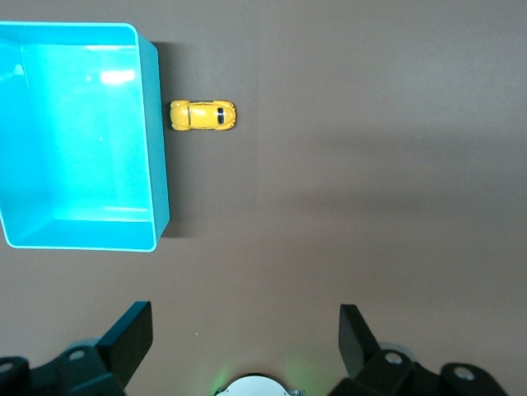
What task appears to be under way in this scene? The gripper may be about to pick up the toy car and place it in the bin, although the photograph alone does not confirm this.
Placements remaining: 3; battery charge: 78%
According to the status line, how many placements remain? According to the status line, 3 placements remain.
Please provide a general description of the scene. A bright blue, empty plastic bin and a small yellow toy car rest on a plain greyish-brown surface. Two black gripper fingers extend into view from the bottom, with part of a rounded white object between them at the edge.
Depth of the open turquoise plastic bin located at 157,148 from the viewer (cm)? about 51 centimeters
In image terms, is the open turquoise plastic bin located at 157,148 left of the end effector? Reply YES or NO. YES
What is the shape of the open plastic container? The container is rectangular with rounded corners.
